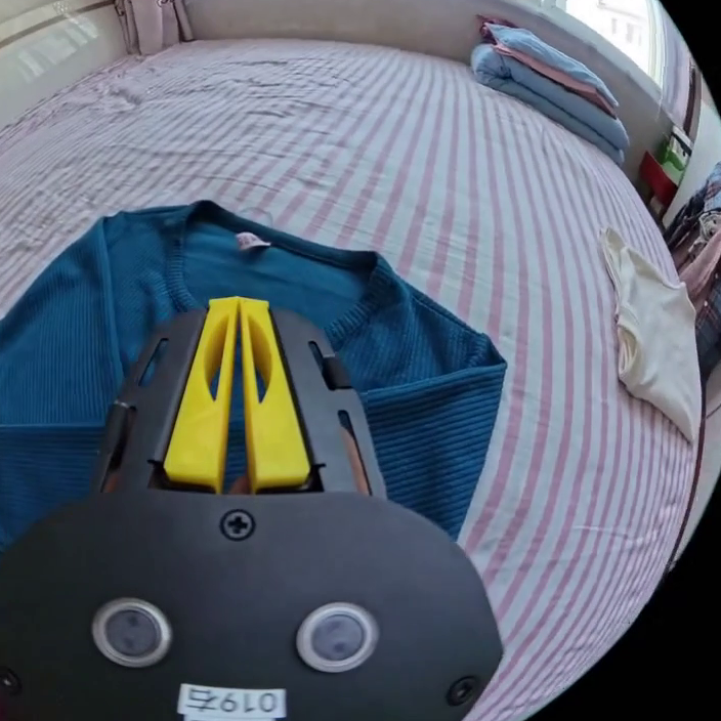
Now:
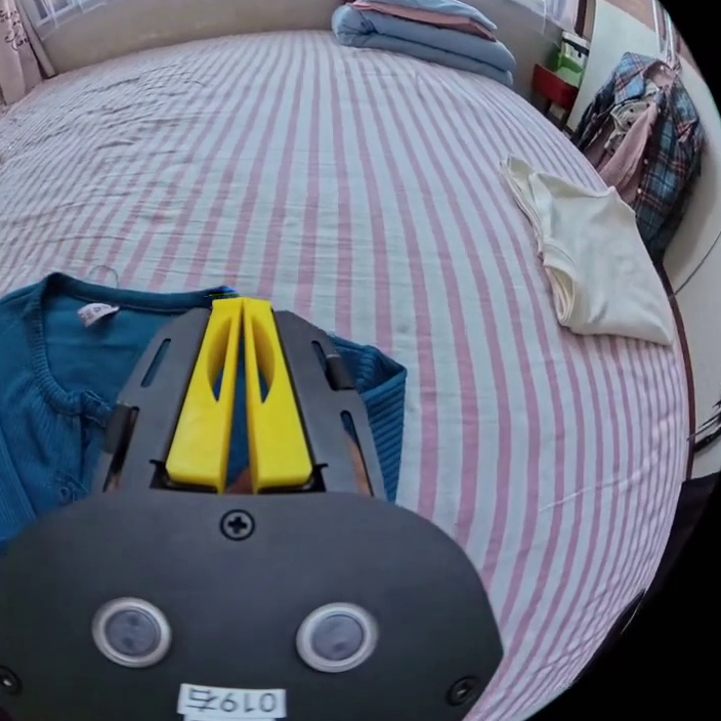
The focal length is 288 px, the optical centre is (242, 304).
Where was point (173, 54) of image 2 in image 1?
[317, 49]
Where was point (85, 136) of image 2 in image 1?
[233, 99]
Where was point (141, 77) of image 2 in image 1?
[288, 62]
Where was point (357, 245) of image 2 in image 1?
[481, 256]
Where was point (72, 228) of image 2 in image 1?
[222, 171]
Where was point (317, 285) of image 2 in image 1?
[447, 277]
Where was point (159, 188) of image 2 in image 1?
[313, 160]
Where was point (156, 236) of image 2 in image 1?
[310, 197]
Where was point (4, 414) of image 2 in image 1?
[123, 307]
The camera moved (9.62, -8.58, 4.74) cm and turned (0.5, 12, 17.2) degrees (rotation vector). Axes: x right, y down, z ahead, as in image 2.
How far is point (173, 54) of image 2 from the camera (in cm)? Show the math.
In image 1: (317, 49)
Lens distortion: too large to triangulate
Estimated depth: about 113.1 cm
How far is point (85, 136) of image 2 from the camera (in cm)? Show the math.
In image 1: (233, 99)
Lens distortion: too large to triangulate
Estimated depth: about 73.7 cm
